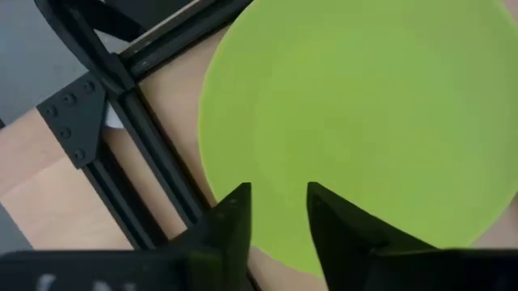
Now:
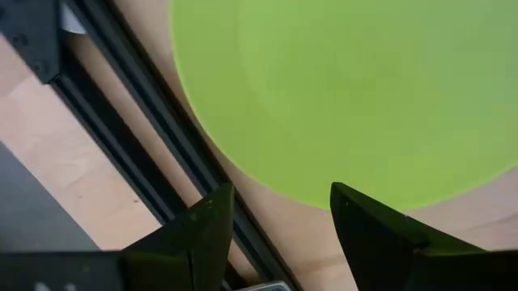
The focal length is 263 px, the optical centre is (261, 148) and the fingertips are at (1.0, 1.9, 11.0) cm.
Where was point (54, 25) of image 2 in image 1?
[100, 121]
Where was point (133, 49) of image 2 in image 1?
[161, 138]
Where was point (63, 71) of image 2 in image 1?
[98, 157]
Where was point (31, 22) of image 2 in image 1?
[80, 119]
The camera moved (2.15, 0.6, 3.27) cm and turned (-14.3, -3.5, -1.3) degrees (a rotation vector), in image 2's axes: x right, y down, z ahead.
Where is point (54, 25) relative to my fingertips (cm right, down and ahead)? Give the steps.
Match in image 1: (100, 121)
Lens distortion: small
Without the rotation = (100, 121) rotated by (14.3, 3.5, 1.3) degrees = (114, 50)
Parallax in x = 114 − 54 = 60 px
Pixels from centre = 114 − 261 = -147 px
Depth = (focal length × move right − pixels from centre × move ahead) ÷ parallax = (263 × 2.15 − (-147) × 3.27) ÷ 60 = (565.45 − (-480.69)) ÷ 60 = 1046.14 ÷ 60 = 17.4 cm
Right of the camera ≈ -13.9 cm
Down from the camera ≈ -8.3 cm
From the fingertips = (right, down, depth) − fingertips = (-13.9, -8.3, 17.4) − (1.0, 1.9, 11.0) = (-14.9, -10.2, 6.4) cm
Is that point where the fingertips would close? no
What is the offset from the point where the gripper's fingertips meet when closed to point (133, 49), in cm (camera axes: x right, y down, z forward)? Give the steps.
Match in image 1: (161, 138)
Lens distortion: small
Without the rotation = (161, 138) rotated by (14.3, 3.5, 1.3) degrees = (176, 69)
Parallax in x = 176 − 133 = 43 px
Pixels from centre = 176 − 261 = -85 px
Depth = (focal length × move right − pixels from centre × move ahead) ÷ parallax = (263 × 2.15 − (-85) × 3.27) ÷ 43 = (565.45 − (-277.95)) ÷ 43 = 843.4 ÷ 43 = 19.6 cm
Right of the camera = (x − centre x) × depth ÷ focal length = (133 − 261) × 19.6 ÷ 263 = -9.5 cm
Down from the camera = (y − centre y) × depth ÷ focal length = (49 − 148) × 19.6 ÷ 263 = -7.4 cm
From the fingertips = (right, down, depth) − fingertips = (-9.5, -7.4, 19.6) − (1.0, 1.9, 11.0) = (-10.5, -9.3, 8.6) cm
Is that point where the fingertips would close? no
